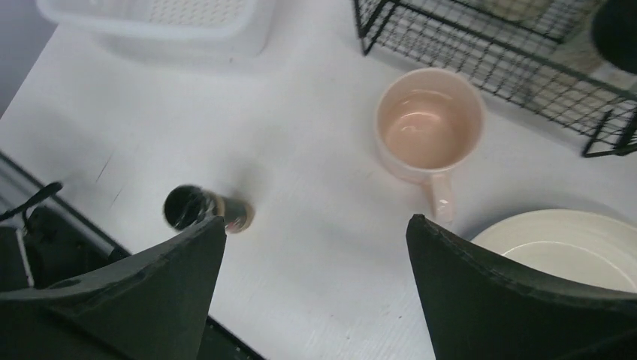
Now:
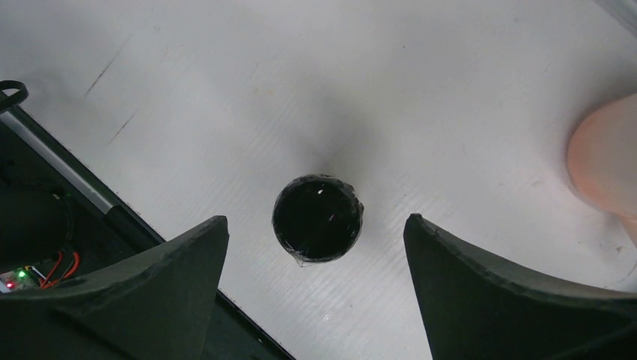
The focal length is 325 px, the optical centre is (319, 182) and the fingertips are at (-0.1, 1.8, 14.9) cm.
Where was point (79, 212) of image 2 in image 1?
[93, 256]
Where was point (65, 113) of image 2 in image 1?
[86, 196]
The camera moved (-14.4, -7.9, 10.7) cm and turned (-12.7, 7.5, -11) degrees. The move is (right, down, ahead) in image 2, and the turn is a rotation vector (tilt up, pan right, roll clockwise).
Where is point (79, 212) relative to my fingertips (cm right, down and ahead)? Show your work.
In image 1: (93, 256)
Lens distortion: small
Without the rotation = (93, 256) rotated by (12.7, -7.5, 11) degrees = (22, 134)
Disparity in y = 134 - 212 = -78 px
Pixels from centre = 134 - 182 = -48 px
Depth = (focal length × move down - pixels from centre × move ahead) / disparity = (325 × (-7.9) - (-48) × 10.7) / (-78) = (-2567.5 - (-513.6)) / (-78) = -2053.9 / (-78) = 26.3 cm
Right of the camera ≈ -19.6 cm
Down from the camera ≈ 2.4 cm
Offset = (right, down, depth) - fingertips = (-19.6, 2.4, 26.3) - (-0.1, 1.8, 14.9) = (-19.5, 0.6, 11.4) cm
Between the fingers? no
